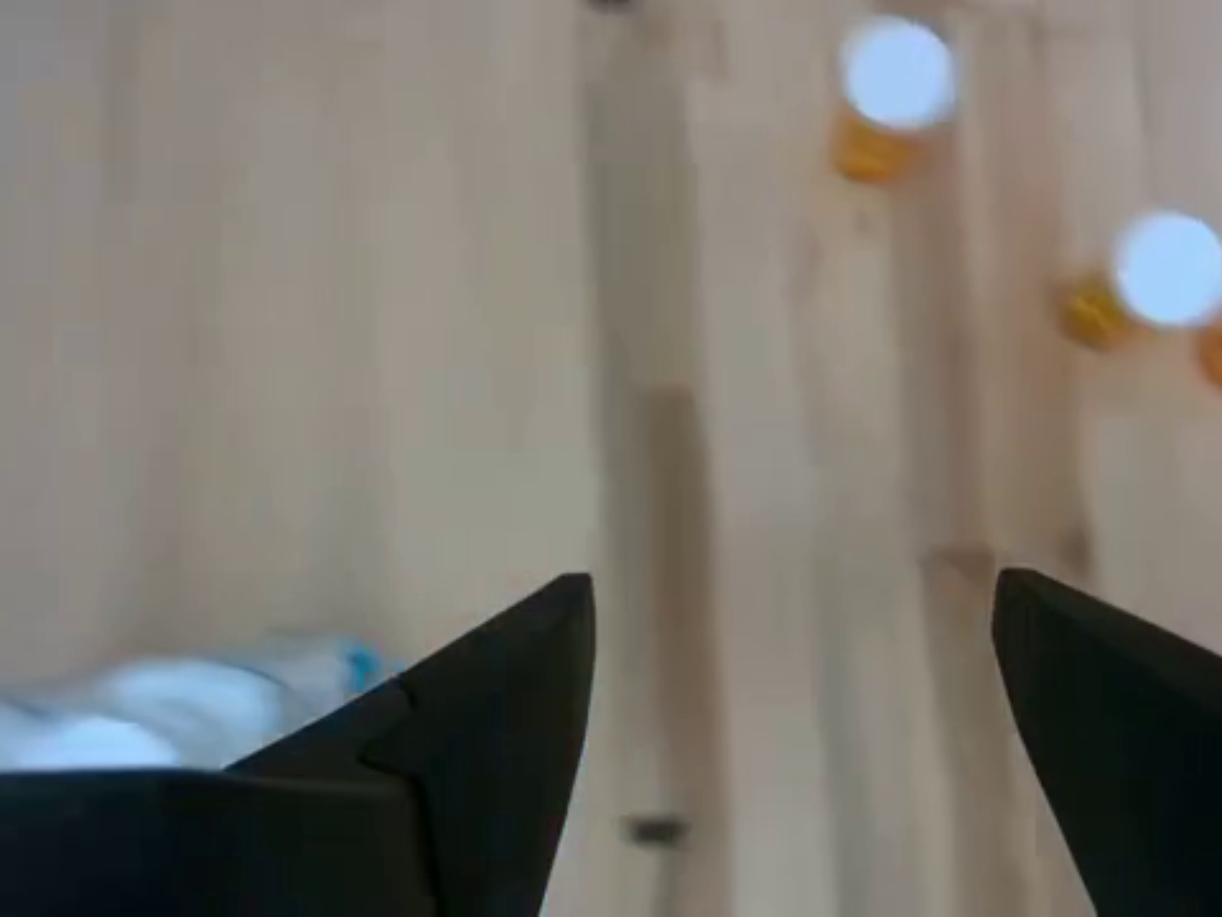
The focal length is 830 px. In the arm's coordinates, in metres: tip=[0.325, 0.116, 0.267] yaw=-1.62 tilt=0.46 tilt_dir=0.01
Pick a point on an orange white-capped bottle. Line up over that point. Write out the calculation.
Orange white-capped bottle: pixel (894, 52)
Going straight down, the gripper lands at: (759, 575)
Offset right in the picture ≈ 0.054 m
Offset up in the picture ≈ 0.212 m
Picture right, in the arm's axes = (cos(yaw), sin(yaw)) = (cos(-1.62), sin(-1.62)) = (-0.049, -0.999)
Picture up, in the arm's axes = (-sin(yaw), cos(yaw)) = (0.999, -0.049)
Move = offset right · picture right + offset up · picture up = 0.054 · (-0.049, -0.999) + 0.212 · (0.999, -0.049) = (0.209, -0.064) m
New position = tip + move = (0.325, 0.116) + (0.209, -0.064) = (0.534, 0.052) m
Distance to move = √(0.209² + (-0.064)²) = 0.219 m
Already lined up (within 0.02 m)? 0.219 ≥ 0.02, so no
